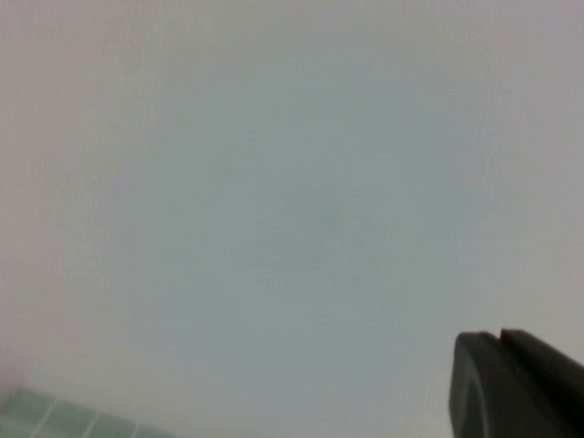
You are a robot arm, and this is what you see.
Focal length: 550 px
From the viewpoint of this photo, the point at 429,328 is 52.3 cm away.
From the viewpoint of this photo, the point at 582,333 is 51.8 cm away.
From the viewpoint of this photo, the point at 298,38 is 39.9 cm away.
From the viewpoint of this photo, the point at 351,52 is 40.0 cm away.
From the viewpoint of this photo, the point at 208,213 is 47.8 cm away.
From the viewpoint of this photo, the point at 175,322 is 55.2 cm away.
